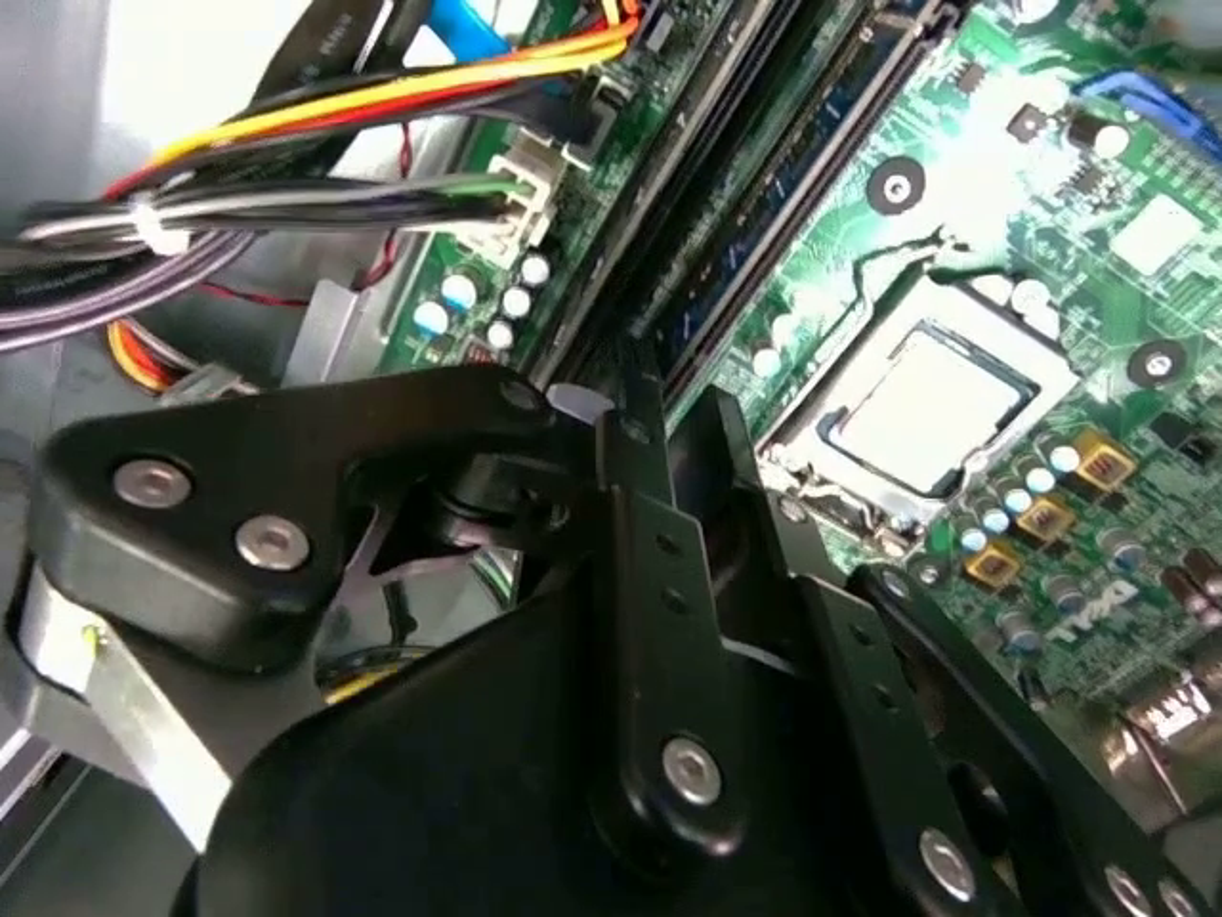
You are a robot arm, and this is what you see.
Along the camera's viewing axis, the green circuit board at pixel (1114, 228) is 16 cm out.
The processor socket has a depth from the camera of 17 cm.
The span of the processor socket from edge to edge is 5 cm.
